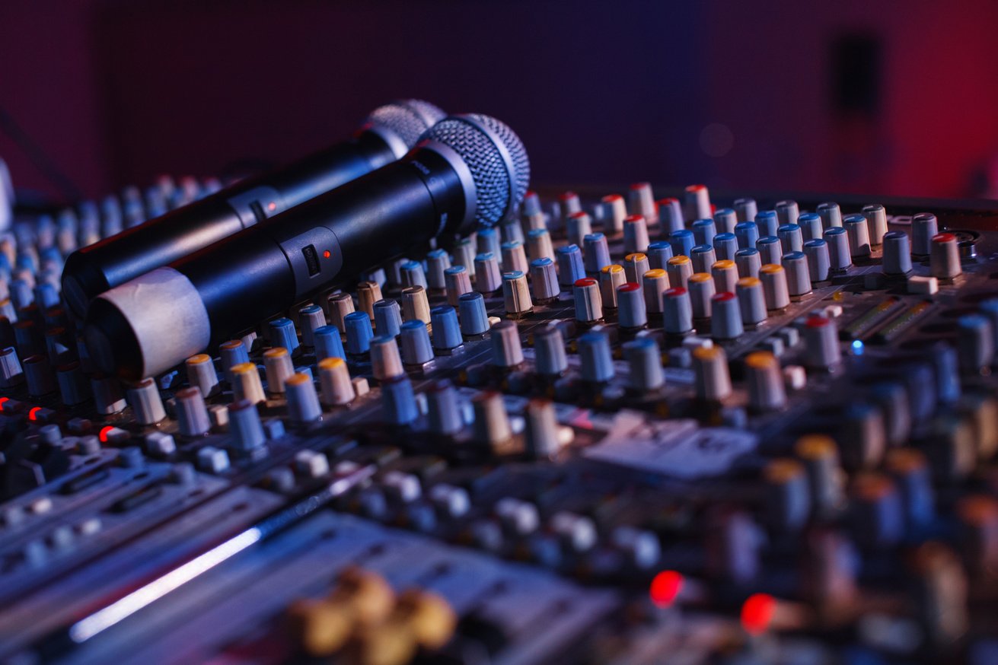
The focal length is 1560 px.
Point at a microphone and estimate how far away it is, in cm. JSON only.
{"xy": [310, 246], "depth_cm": 64.1}
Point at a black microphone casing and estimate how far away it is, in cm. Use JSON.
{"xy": [230, 211], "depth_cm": 70.0}
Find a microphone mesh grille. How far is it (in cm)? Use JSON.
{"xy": [487, 161], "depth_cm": 70.9}
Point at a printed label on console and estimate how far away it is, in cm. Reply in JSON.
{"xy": [671, 446], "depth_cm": 50.1}
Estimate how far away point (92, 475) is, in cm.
55.1
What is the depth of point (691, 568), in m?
0.442
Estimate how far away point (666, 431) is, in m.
0.512
